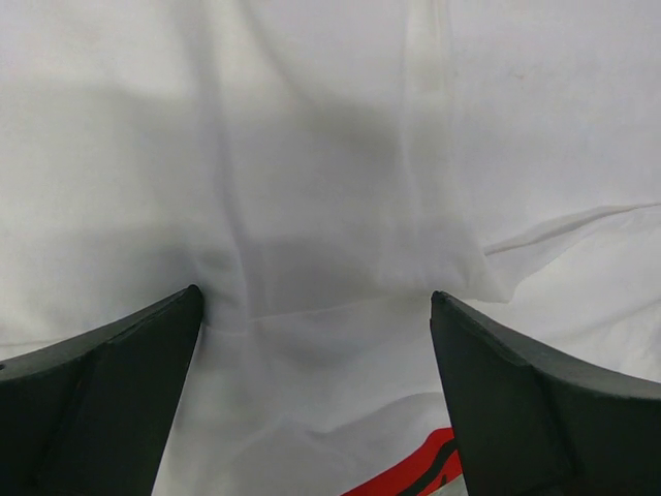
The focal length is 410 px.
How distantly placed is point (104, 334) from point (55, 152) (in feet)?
0.223

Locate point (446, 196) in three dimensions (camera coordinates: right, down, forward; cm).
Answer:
(5.3, -2.4, 18.1)

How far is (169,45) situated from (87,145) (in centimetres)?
4.2

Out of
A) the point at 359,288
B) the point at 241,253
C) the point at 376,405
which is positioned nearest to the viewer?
the point at 241,253

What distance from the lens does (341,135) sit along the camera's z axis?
15.8cm

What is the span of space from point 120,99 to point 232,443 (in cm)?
14.5

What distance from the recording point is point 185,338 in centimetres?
13.6

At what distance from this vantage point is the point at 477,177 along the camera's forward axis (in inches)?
7.23

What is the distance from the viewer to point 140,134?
135 mm

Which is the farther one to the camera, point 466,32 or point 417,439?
point 417,439

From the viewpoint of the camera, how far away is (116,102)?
0.130 metres

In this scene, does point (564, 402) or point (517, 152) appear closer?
point (564, 402)

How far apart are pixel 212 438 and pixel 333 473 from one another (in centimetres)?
6.7

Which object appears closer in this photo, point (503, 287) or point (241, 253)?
point (241, 253)

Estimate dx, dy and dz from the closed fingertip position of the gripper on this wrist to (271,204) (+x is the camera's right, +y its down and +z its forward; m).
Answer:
(-0.016, -0.036, 0.006)

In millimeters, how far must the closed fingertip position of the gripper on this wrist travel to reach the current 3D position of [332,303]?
27

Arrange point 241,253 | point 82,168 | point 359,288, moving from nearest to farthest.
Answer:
1. point 82,168
2. point 241,253
3. point 359,288

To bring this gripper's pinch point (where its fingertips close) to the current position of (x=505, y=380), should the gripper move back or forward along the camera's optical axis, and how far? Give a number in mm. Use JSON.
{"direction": "back", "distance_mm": 65}

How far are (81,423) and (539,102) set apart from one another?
0.208m

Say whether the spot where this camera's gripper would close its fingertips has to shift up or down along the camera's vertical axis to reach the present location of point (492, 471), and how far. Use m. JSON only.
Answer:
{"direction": "down", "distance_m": 0.033}

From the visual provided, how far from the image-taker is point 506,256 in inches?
7.90

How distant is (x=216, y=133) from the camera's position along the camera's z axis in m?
0.143

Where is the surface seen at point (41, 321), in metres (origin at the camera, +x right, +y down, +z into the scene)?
(-0.100, 0.025, 0.139)

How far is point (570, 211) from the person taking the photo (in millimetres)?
208

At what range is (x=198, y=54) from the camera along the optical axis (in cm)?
13.4

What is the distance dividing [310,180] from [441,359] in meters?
0.081

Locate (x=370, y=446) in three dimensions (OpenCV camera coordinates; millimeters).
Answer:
(21, 100, 204)
